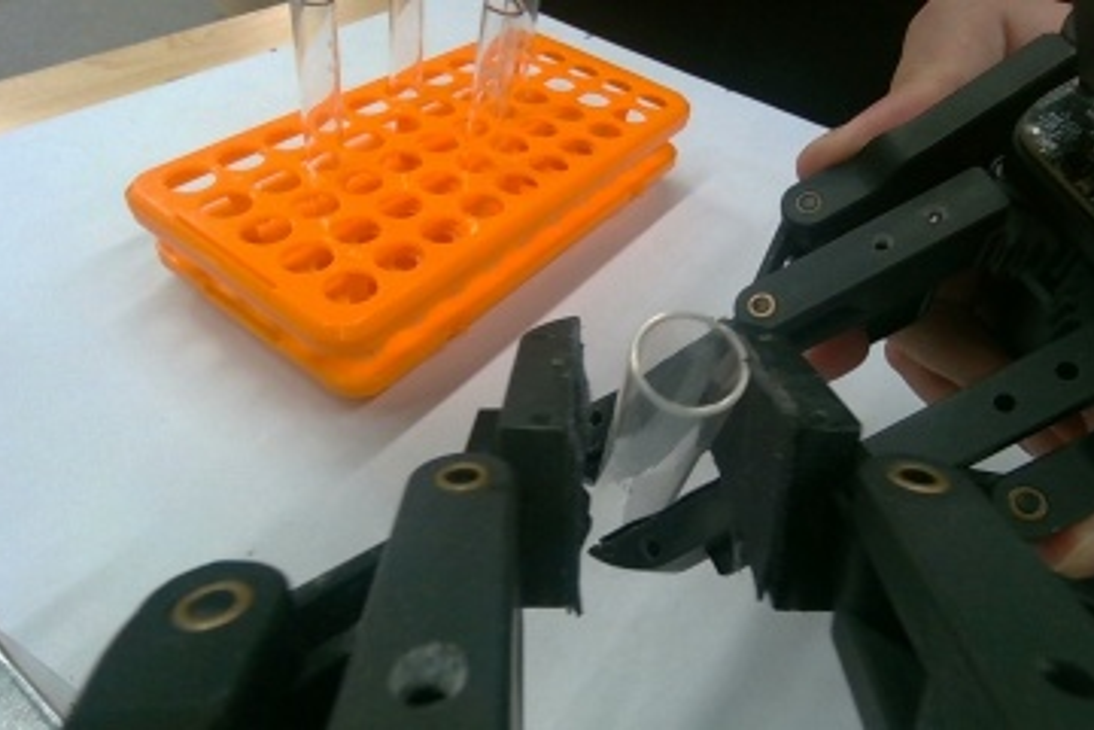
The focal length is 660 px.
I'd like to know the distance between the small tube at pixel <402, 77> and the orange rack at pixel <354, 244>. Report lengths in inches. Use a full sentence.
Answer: The distance of the small tube at pixel <402, 77> from the orange rack at pixel <354, 244> is about 4.5 inches.
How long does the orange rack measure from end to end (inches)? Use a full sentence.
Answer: The physical length of the orange rack comes to roughly 9.5 inches.
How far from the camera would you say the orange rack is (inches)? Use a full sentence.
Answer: The distance between the lens and the orange rack is 9.9 inches.
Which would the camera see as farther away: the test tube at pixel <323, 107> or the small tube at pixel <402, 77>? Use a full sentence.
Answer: Comparing the test tube at pixel <323, 107> with the small tube at pixel <402, 77>, the object at greater depth is the small tube.
